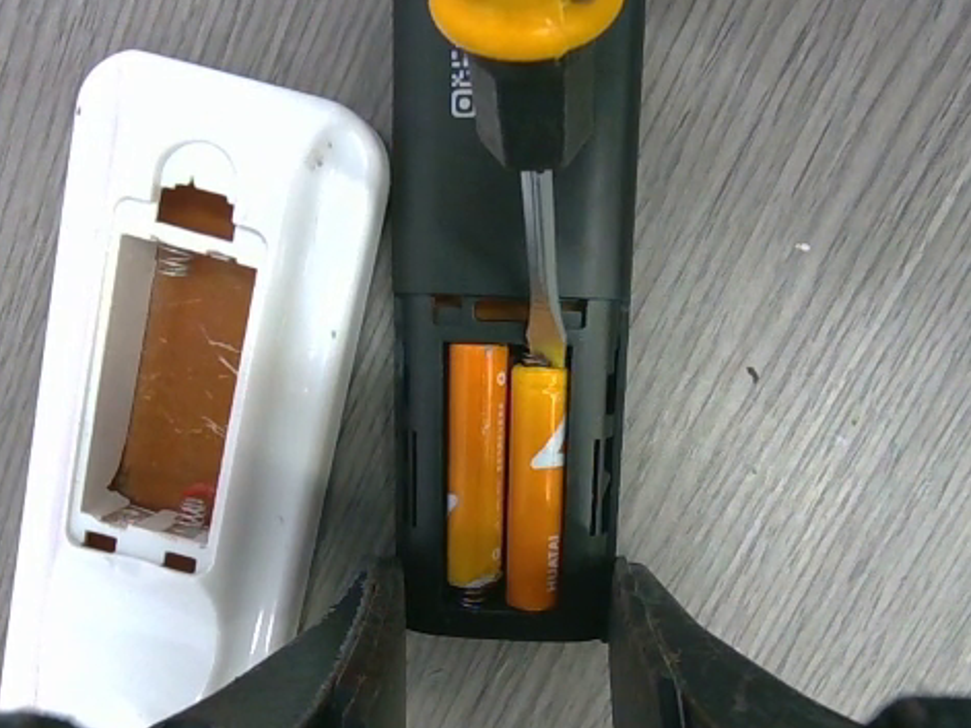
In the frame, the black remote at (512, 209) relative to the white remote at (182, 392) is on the right.
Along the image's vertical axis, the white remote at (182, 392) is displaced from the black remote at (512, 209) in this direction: down.
